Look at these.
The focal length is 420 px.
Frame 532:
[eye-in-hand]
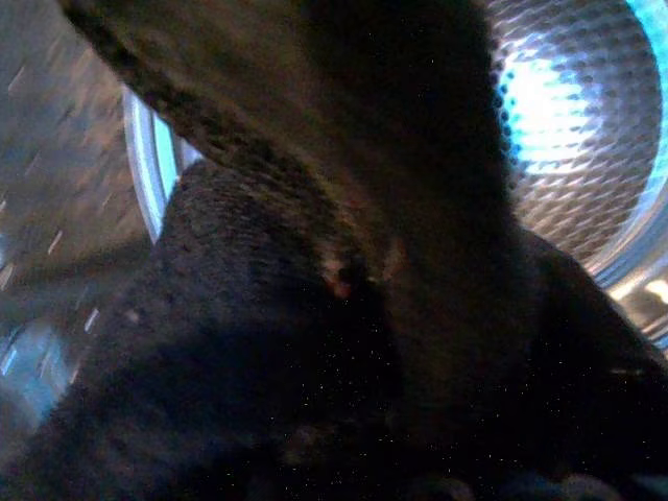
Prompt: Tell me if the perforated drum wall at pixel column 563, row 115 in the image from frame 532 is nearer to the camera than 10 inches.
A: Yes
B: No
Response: B

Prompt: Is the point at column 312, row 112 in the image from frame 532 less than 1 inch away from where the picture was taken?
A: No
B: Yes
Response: A

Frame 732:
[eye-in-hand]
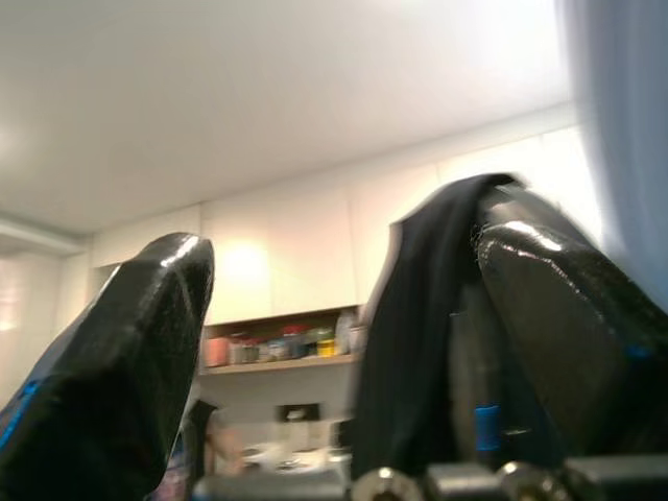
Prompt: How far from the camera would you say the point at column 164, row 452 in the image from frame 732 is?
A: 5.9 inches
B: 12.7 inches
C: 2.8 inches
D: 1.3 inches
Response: C

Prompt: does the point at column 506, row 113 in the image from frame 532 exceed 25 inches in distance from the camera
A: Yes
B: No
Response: B

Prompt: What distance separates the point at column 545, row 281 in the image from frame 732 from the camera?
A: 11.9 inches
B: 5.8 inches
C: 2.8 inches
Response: C

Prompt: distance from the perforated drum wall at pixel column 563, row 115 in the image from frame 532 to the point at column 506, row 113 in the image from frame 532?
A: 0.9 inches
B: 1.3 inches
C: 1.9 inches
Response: C

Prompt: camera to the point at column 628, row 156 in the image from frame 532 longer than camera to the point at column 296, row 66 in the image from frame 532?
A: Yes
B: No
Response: A

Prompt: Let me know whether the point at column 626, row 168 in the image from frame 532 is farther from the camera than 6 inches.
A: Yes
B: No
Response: A

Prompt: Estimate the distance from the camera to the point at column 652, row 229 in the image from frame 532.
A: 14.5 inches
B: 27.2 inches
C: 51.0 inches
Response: A

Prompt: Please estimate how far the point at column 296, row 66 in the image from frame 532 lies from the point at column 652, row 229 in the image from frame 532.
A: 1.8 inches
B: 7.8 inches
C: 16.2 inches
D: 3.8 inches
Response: C

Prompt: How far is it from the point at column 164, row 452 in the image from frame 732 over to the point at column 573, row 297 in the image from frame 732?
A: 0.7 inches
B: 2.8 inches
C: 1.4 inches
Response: B

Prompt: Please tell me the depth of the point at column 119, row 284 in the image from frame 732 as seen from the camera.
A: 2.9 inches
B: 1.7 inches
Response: A

